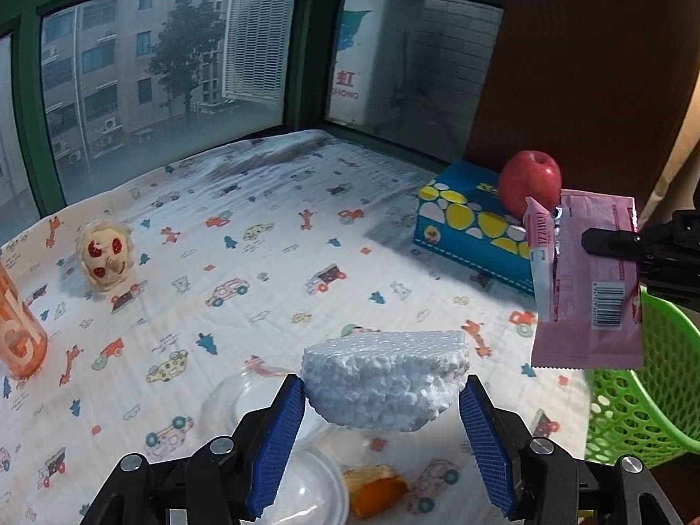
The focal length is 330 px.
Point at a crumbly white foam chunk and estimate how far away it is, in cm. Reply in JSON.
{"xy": [373, 380], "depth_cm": 10.1}
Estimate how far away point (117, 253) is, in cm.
28.9
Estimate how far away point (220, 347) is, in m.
0.288
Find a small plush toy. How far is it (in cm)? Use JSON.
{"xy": [104, 243], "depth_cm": 27.1}
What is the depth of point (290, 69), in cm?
61.9
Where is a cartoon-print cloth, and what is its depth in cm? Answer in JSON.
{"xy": [266, 246], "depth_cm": 40.3}
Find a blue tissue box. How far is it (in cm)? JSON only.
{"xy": [464, 224], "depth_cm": 38.1}
